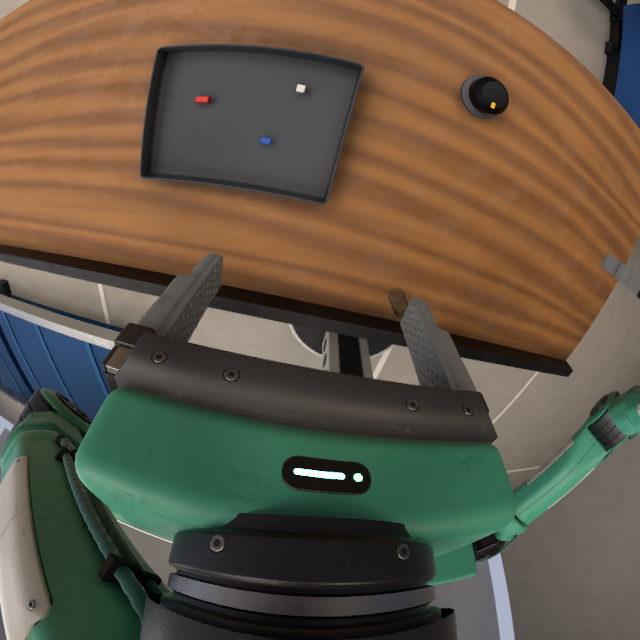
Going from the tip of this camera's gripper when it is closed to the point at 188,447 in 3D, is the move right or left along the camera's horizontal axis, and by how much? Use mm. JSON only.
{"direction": "left", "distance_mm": 25}

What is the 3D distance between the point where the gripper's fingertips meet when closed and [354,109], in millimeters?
300

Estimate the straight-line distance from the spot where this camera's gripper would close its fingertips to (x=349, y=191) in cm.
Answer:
27.1

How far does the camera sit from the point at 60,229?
1.271 ft

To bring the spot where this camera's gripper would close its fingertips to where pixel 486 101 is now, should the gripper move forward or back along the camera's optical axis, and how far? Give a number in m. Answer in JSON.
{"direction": "forward", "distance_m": 0.085}

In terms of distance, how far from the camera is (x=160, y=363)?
0.219 feet

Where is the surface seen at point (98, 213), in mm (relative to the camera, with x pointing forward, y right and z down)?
(379, -392, -188)

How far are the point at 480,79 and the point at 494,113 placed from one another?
0.166 ft

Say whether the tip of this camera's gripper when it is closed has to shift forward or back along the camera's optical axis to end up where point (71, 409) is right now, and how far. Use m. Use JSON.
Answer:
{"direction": "forward", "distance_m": 0.051}

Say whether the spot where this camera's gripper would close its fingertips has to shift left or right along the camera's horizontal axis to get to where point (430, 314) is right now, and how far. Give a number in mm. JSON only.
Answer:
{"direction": "right", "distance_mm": 63}

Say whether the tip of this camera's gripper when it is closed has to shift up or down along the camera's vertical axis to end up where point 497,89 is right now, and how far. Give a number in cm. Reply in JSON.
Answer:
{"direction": "up", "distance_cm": 28.0}

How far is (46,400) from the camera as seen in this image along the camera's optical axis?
19.7 centimetres

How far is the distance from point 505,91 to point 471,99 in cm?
5.1

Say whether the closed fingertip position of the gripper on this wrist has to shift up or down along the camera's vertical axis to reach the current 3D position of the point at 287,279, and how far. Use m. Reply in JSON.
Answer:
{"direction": "up", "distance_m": 0.048}

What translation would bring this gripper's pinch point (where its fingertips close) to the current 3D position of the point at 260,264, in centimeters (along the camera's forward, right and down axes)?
(28.0, -9.2, -7.1)

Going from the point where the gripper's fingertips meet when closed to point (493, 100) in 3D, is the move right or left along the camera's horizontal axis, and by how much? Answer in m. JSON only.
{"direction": "right", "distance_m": 0.225}

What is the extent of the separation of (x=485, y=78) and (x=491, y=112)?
0.161 ft

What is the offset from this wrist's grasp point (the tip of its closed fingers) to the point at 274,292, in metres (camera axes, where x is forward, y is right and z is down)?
(0.310, -0.074, -0.029)

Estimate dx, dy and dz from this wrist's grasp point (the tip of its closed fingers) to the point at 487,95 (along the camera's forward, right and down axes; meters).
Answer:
(0.080, 0.216, -0.269)

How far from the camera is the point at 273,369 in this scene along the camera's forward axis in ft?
0.25
